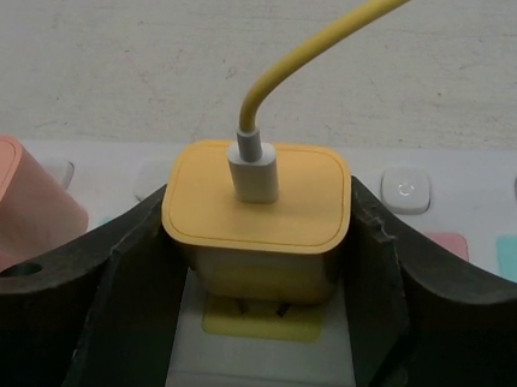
> With y growing downward, would a filter keeping objects whose y is greater than the y of the yellow plug keep the yellow socket?
Yes.
> If fog creeps into the image from the bottom edge, which of the yellow socket or the yellow plug is swallowed first?
The yellow socket.
